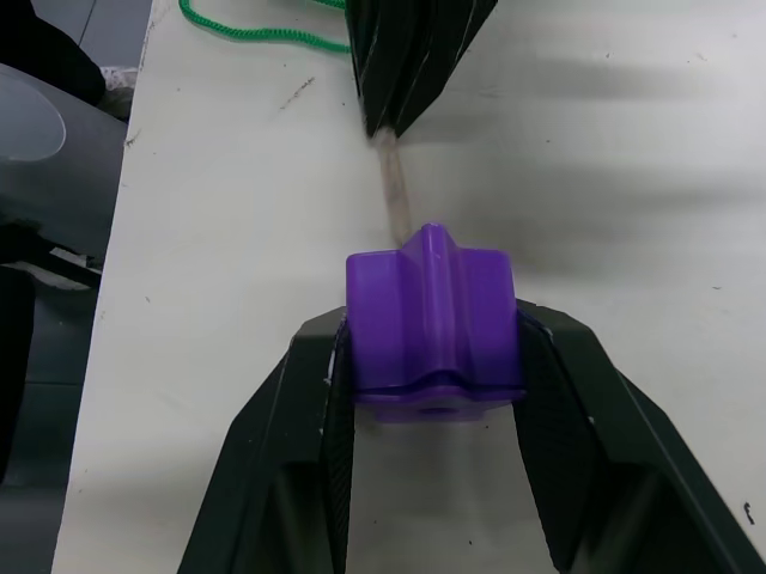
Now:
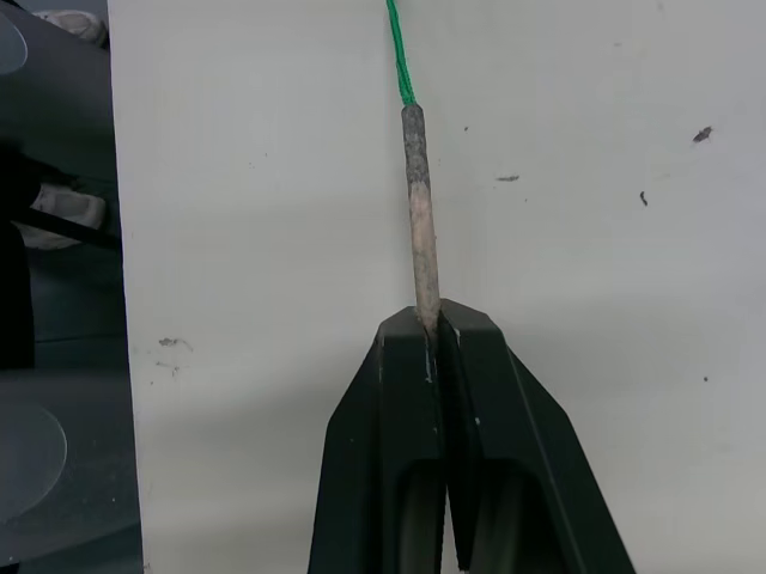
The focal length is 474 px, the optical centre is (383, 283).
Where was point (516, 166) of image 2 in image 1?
hidden
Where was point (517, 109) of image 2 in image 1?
hidden
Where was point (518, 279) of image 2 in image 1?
out of view
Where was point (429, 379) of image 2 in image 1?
on the gripper
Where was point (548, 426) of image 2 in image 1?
on the gripper
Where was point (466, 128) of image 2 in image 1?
hidden
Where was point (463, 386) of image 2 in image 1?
on the gripper
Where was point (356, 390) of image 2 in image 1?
on the gripper
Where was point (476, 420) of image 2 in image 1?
on the gripper
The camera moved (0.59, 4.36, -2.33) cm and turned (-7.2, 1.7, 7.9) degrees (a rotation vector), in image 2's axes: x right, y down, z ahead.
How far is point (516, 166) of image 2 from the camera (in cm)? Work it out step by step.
Match in image 1: hidden, so can't triangulate
Depth: about 13.1 cm
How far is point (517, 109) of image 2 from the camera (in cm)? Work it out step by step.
Match in image 1: hidden, so can't triangulate
Depth: about 13.6 cm
